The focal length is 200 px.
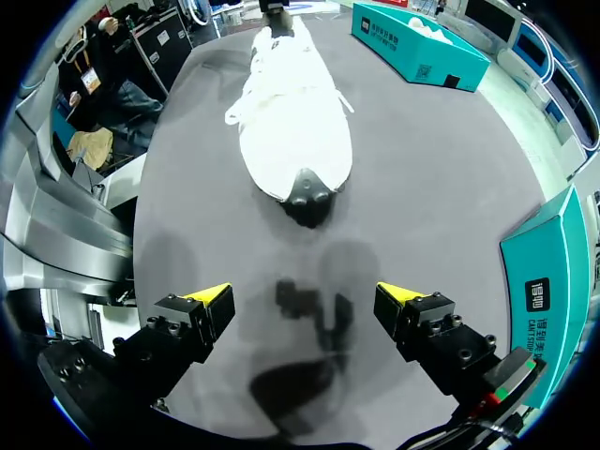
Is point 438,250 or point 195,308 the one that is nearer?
point 195,308

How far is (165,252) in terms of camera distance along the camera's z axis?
24.3 cm

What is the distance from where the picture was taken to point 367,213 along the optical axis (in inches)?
9.73

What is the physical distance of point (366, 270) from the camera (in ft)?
0.73

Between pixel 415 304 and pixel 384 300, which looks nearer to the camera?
pixel 415 304

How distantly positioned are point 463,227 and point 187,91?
2.221ft

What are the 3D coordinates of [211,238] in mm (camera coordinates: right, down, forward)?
(-126, 31, 248)

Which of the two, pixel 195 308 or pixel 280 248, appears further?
pixel 280 248

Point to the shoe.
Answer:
[294, 130]

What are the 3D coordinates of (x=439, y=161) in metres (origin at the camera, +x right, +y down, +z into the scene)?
(0.227, -0.091, 0.269)

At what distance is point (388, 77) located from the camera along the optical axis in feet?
1.17

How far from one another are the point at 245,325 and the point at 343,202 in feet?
0.66

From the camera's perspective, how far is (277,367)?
18.6cm

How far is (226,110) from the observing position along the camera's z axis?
0.34 m

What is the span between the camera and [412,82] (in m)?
0.35

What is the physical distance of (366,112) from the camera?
311 millimetres

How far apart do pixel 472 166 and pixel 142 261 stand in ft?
1.97

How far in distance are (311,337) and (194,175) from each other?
29.2 centimetres
